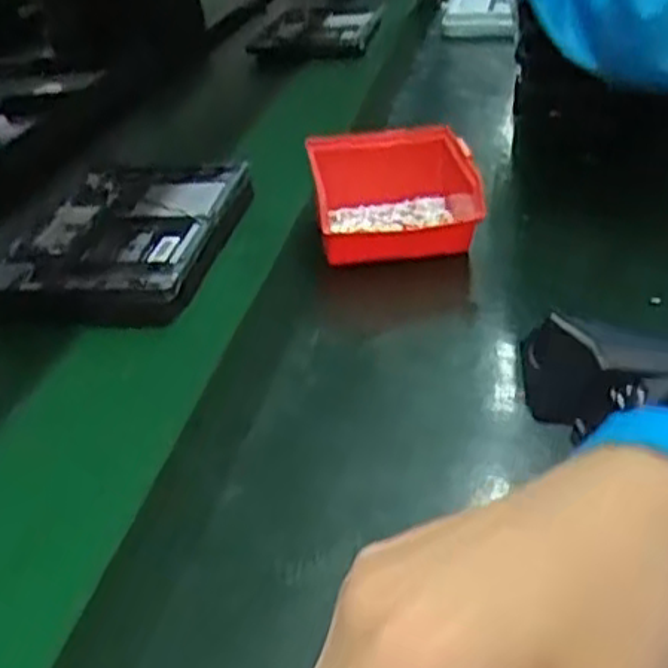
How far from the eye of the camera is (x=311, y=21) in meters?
1.86

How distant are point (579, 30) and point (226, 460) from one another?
1.403ft

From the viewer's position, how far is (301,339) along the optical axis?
0.62m

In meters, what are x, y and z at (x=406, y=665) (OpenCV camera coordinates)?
(0.017, 0.077, 0.205)

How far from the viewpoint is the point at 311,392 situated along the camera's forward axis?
554 millimetres

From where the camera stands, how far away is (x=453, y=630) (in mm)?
211

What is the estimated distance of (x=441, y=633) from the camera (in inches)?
8.31

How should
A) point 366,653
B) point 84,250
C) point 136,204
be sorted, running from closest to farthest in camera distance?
point 366,653 < point 84,250 < point 136,204

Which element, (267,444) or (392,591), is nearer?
(392,591)

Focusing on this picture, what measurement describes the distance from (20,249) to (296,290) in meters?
0.25

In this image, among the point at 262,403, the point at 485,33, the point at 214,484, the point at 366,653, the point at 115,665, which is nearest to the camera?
the point at 366,653

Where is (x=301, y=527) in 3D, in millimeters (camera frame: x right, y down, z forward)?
(-16, 97, 446)

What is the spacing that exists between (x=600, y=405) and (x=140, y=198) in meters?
0.64

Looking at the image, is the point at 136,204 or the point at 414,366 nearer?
the point at 414,366

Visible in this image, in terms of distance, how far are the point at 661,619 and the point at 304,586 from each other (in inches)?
8.40

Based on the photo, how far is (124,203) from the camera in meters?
0.85

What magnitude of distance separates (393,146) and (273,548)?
1.440 feet

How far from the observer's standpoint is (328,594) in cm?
40.1

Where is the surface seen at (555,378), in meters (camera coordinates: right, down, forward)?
(0.075, 0.015, 0.302)

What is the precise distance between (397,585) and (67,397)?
0.46 m

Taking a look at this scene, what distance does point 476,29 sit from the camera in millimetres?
1657

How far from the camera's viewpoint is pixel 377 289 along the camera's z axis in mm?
714
